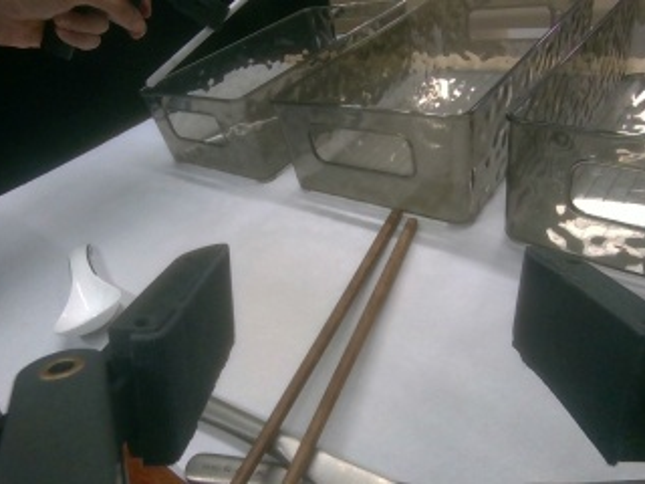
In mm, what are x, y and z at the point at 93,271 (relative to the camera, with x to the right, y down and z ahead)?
(-166, 21, 321)

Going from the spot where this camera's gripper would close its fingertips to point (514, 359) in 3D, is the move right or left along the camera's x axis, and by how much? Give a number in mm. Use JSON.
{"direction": "right", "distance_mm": 77}

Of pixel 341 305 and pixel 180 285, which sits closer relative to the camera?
pixel 180 285

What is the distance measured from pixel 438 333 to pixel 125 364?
7.07 inches

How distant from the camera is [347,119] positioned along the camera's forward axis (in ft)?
0.916

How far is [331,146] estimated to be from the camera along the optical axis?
0.307 m

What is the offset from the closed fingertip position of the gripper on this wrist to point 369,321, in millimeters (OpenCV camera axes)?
(13, 35, 119)

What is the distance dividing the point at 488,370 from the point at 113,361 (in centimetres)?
17.4

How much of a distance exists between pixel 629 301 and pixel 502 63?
447mm

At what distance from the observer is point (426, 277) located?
25.3 cm

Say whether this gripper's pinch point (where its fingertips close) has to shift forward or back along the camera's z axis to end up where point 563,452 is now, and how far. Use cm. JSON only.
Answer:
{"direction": "forward", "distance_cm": 5.2}

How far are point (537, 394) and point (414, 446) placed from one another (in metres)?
0.057

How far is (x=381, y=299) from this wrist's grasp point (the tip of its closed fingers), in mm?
134

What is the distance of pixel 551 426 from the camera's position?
6.80 inches

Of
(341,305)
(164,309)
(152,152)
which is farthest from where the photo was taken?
(152,152)

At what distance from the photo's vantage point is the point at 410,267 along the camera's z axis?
0.862ft

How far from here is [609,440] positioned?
2.80 inches

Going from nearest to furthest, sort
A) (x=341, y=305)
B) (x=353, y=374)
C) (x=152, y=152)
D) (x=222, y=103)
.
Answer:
(x=353, y=374) → (x=341, y=305) → (x=222, y=103) → (x=152, y=152)

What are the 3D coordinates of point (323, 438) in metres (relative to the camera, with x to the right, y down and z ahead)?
(0.000, 0.087, 0.193)

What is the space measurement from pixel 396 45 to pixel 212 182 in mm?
225

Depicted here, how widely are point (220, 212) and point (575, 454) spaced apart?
0.291 m

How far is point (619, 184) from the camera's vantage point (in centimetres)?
19.6

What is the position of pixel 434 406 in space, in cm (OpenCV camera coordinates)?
(4.9, 7.3, 19.2)

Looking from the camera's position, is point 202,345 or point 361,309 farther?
point 361,309

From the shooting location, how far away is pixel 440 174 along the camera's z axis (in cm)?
25.9

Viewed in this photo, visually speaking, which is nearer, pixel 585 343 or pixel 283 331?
pixel 585 343

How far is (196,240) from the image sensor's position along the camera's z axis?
1.116ft
